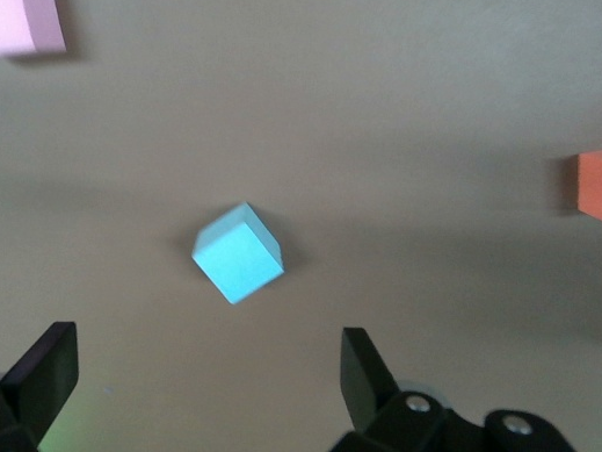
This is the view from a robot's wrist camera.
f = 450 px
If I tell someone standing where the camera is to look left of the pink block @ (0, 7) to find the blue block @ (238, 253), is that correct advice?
No
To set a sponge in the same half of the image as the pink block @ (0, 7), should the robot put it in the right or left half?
Left
